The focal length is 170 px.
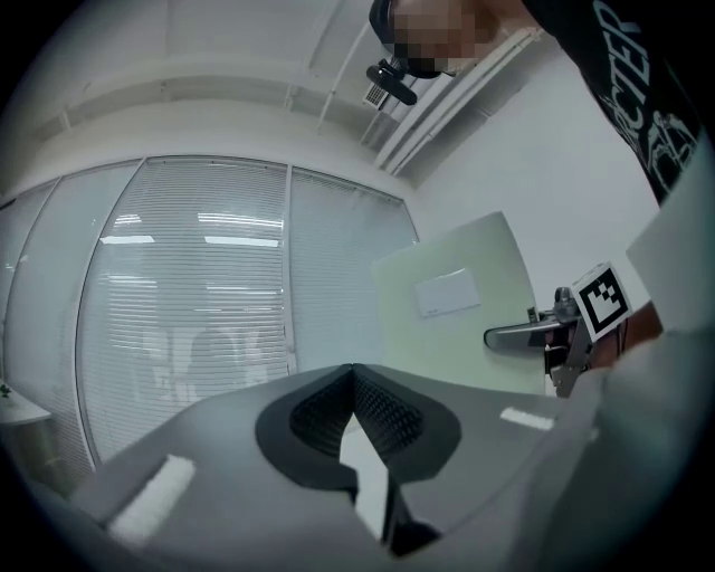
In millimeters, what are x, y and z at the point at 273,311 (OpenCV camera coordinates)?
(-353, 114, 658)

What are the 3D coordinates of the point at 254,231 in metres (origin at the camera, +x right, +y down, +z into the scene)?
(-0.494, -0.250, 0.713)

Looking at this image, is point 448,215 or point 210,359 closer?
point 210,359

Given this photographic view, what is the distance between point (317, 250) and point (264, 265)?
0.917 ft

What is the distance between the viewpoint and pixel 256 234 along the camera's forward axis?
71.5cm

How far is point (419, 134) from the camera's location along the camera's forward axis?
130.2 cm

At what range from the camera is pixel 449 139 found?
4.860 feet

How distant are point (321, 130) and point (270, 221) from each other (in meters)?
1.222

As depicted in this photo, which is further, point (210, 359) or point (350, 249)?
point (350, 249)

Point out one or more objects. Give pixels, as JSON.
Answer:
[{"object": "small white label", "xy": [447, 294]}]

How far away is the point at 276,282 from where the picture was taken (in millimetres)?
702

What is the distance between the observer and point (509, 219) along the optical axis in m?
0.996

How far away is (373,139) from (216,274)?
2.138 m

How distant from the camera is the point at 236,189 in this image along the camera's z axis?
71.8 cm

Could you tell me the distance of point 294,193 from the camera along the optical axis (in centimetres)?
89.0

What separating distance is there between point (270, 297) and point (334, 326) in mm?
314

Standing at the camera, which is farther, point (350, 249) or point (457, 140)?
point (457, 140)

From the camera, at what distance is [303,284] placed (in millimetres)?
764
